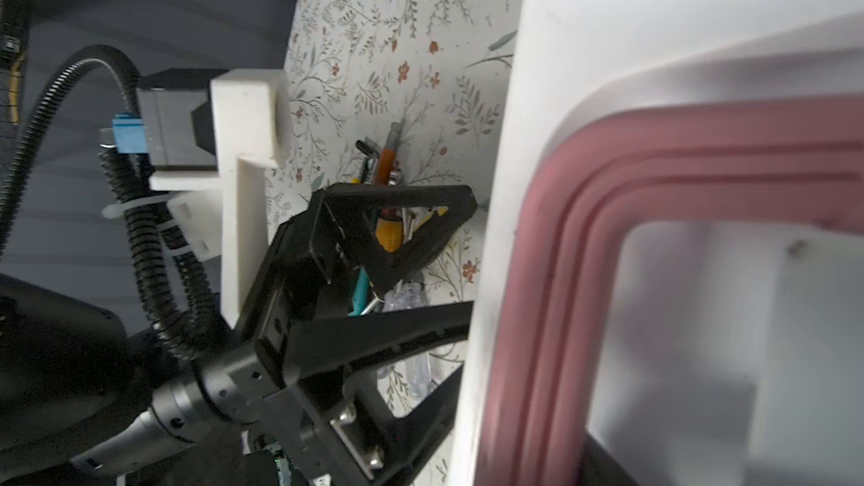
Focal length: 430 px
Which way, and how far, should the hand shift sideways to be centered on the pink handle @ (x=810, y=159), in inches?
right by 2.3 in
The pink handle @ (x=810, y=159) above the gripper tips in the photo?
yes
